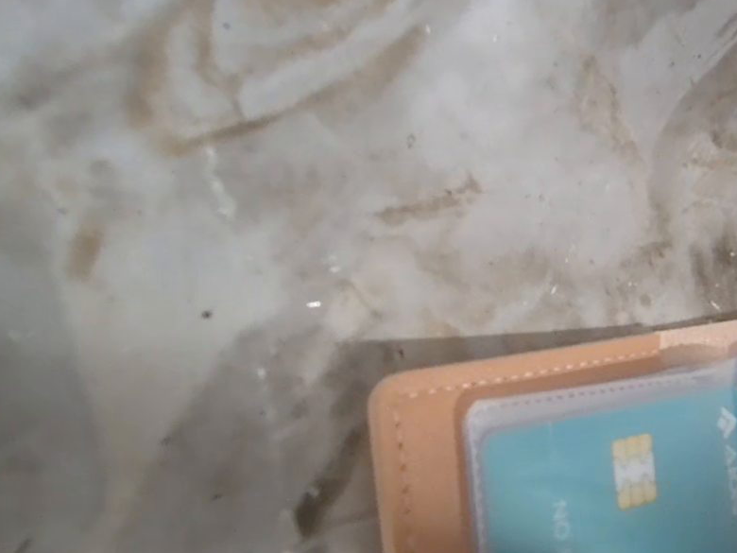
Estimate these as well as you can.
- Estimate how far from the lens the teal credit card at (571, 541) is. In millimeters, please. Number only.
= 93
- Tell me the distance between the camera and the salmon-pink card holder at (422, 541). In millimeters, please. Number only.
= 91
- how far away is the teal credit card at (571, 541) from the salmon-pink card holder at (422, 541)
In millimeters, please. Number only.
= 24
